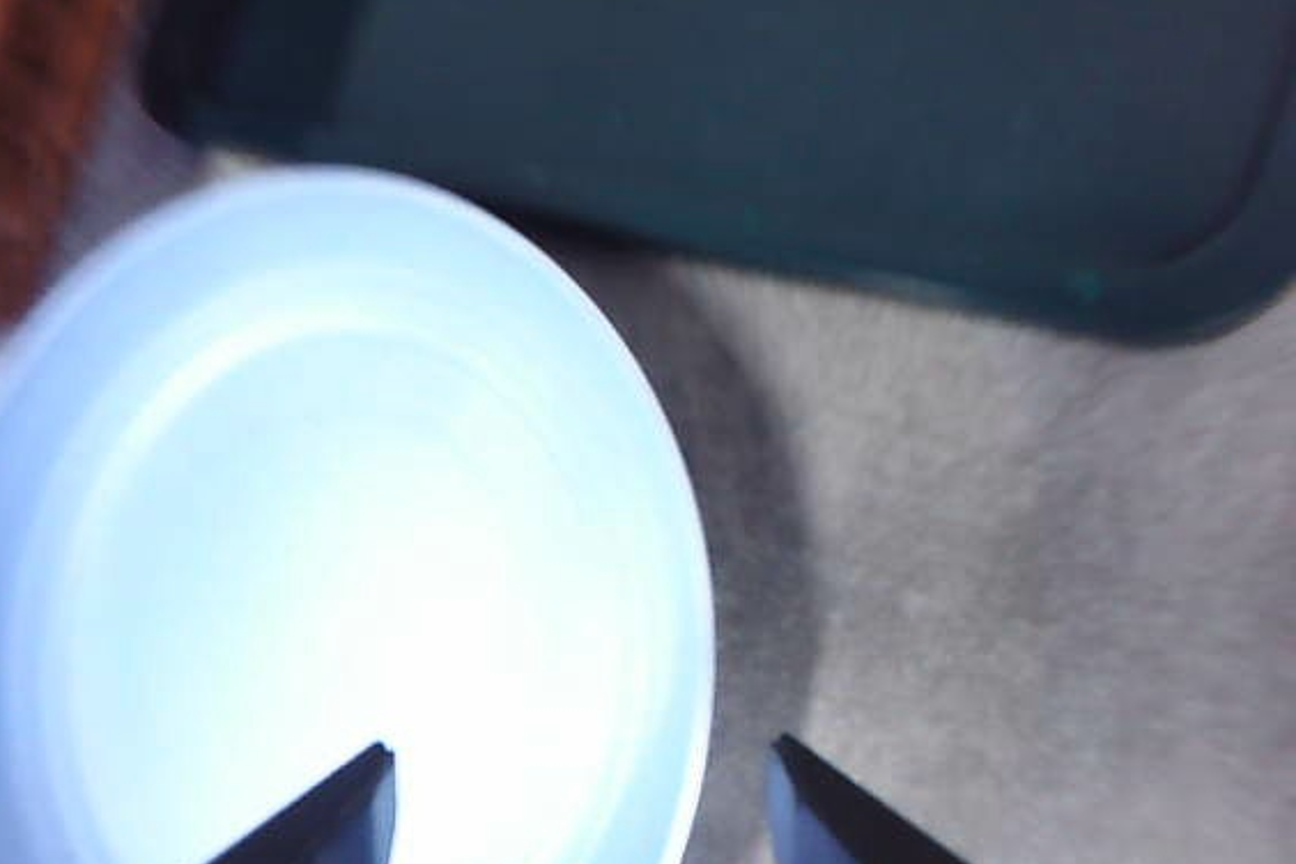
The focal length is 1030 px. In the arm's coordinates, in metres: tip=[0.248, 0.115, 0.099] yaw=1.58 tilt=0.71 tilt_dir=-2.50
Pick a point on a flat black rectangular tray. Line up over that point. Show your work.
Flat black rectangular tray: at (743, 116)
Going straight down, the gripper lands at: (720, 760)
Error right in the picture ~ 0.000 m
Error up in the picture ~ 0.125 m
Picture right, in the arm's axes = (cos(yaw), sin(yaw)) = (cos(1.58), sin(1.58)) = (-0.009, 1.000)
Picture up, in the arm's axes = (-sin(yaw), cos(yaw)) = (-1.000, -0.009)
Move = error right * picture right + error up * picture up = 0.000 * (-0.009, 1.000) + 0.125 * (-1.000, -0.009) = (-0.125, -0.001) m
Goal = tip + move = (0.248, 0.115) + (-0.125, -0.001) = (0.123, 0.114) m
Distance to move = sqrt((-0.125)**2 + (-0.001)**2) = 0.125 m
Already lined up (within 0.02 m)? 0.125 >= 0.02, so no
